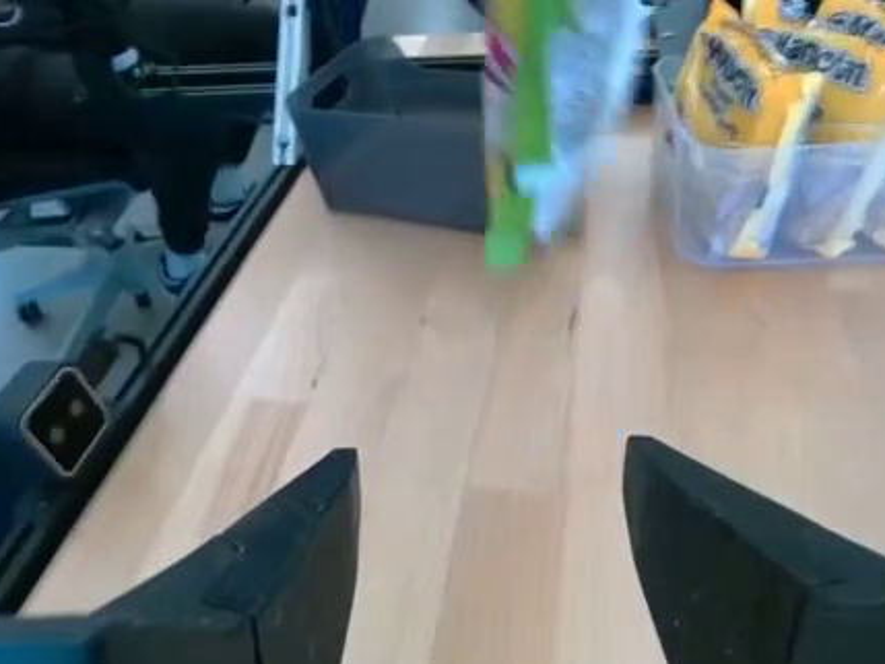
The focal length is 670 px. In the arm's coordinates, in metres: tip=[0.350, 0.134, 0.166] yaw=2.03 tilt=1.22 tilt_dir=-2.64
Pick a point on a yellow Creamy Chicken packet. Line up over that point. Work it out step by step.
Yellow Creamy Chicken packet: at (875, 95)
Where the gripper would land: below the picture
Offset right in the picture ≈ 0.219 m
Offset up in the picture ≈ 0.278 m
Picture right, in the arm's axes = (cos(yaw), sin(yaw)) = (cos(2.03), sin(2.03)) = (-0.443, 0.896)
Picture up, in the arm's axes = (-sin(yaw), cos(yaw)) = (-0.896, -0.443)
Move = offset right × picture right + offset up × picture up = 0.219 × (-0.443, 0.896) + 0.278 × (-0.896, -0.443) = (-0.346, 0.073) m
Target = tip + move = (0.350, 0.134) + (-0.346, 0.073) = (0.004, 0.207) m
Distance to move = √((-0.346)² + 0.073²) = 0.354 m
Already lined up (within 0.02 m)? 0.354 ≥ 0.02, so no
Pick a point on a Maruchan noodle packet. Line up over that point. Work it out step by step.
Maruchan noodle packet: at (745, 100)
Where the gripper would land: below the picture
Offset right in the picture ≈ 0.161 m
Offset up in the picture ≈ 0.293 m
Picture right, in the arm's axes = (cos(yaw), sin(yaw)) = (cos(2.03), sin(2.03)) = (-0.443, 0.896)
Picture up, in the arm's axes = (-sin(yaw), cos(yaw)) = (-0.896, -0.443)
Move = offset right × picture right + offset up × picture up = 0.161 × (-0.443, 0.896) + 0.293 × (-0.896, -0.443) = (-0.334, 0.014) m
Target = tip + move = (0.350, 0.134) + (-0.334, 0.014) = (0.016, 0.148) m
Distance to move = √((-0.334)² + 0.014²) = 0.334 m
Already lined up (within 0.02 m)? 0.334 ≥ 0.02, so no
